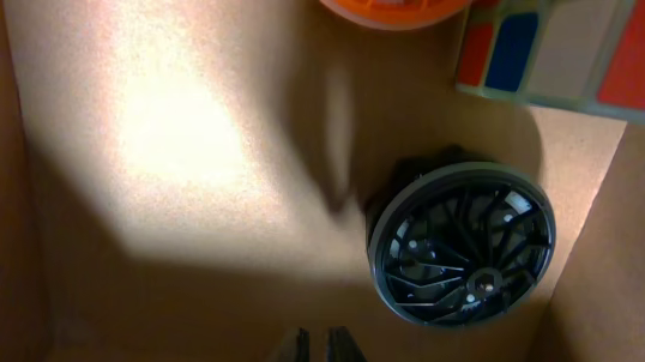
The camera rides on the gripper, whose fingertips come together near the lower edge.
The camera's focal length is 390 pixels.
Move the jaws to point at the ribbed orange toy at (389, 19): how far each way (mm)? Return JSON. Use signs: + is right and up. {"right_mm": 16, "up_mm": 75}
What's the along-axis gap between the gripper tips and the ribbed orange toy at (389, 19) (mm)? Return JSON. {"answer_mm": 23}
